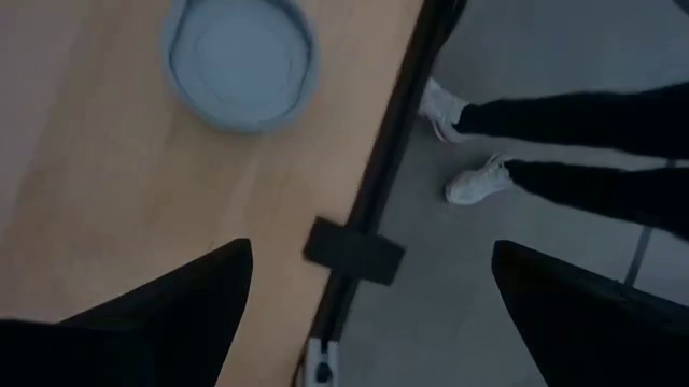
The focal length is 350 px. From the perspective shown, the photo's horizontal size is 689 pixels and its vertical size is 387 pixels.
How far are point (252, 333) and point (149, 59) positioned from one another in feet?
0.497

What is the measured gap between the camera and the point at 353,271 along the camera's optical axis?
0.208m

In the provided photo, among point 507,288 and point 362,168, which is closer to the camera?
point 507,288

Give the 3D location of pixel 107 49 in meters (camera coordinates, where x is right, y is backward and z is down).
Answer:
(-0.108, -0.155, -0.066)

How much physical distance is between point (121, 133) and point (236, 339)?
0.122 meters

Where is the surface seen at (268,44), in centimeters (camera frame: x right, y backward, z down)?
(-3.5, -15.5, -6.8)

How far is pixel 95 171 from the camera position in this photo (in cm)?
15.9

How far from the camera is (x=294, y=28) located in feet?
0.517

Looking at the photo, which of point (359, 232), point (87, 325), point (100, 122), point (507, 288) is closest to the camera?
point (87, 325)

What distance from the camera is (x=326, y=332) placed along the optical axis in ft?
0.689

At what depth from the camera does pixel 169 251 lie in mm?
176

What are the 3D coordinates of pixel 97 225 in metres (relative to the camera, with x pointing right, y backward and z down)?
(-0.117, -0.162, 0.013)

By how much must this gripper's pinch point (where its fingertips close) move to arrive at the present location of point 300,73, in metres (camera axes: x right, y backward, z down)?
(-0.031, -0.050, -0.076)

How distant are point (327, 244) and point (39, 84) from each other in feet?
0.499

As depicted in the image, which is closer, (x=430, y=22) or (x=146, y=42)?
(x=146, y=42)

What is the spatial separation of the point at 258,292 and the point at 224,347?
11.1cm

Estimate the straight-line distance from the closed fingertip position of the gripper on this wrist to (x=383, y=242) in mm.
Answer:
105

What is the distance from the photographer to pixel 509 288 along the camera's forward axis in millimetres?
98

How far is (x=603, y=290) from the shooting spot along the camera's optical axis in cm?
7.1

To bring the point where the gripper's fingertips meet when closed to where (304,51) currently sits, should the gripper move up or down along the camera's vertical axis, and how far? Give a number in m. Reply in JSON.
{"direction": "up", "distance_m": 0.086}

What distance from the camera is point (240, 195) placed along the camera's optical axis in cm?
18.5

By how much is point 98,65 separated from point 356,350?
0.210 meters

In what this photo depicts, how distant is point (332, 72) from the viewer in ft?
0.640

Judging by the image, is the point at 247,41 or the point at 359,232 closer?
the point at 247,41

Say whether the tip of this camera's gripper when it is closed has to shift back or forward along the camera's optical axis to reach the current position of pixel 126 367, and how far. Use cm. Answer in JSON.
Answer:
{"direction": "back", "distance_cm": 5.7}

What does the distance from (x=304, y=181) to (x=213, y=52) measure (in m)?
0.080

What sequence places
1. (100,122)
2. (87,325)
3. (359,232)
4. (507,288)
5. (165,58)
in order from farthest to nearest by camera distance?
1. (359,232)
2. (100,122)
3. (165,58)
4. (507,288)
5. (87,325)
